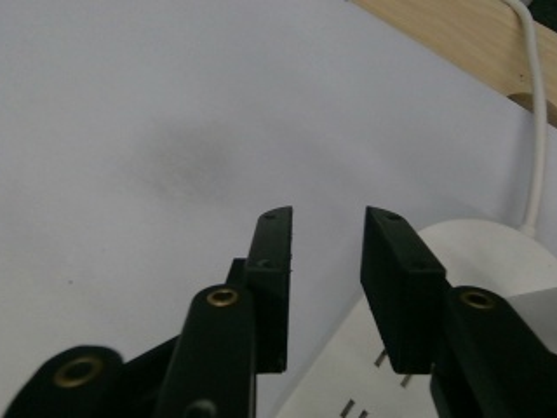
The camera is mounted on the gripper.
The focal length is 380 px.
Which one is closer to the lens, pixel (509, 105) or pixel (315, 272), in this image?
pixel (315, 272)
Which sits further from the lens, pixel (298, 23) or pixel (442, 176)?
pixel (298, 23)
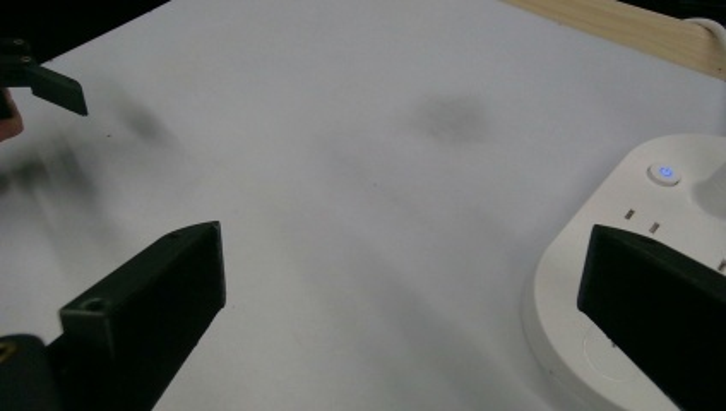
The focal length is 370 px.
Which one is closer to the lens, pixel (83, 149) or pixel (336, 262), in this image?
pixel (336, 262)
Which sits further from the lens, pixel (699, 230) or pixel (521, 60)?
pixel (521, 60)
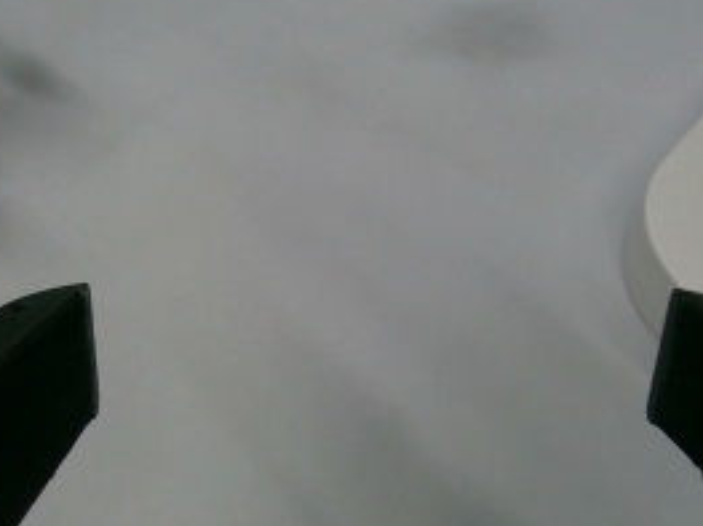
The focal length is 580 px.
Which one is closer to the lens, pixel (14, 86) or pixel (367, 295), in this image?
pixel (367, 295)
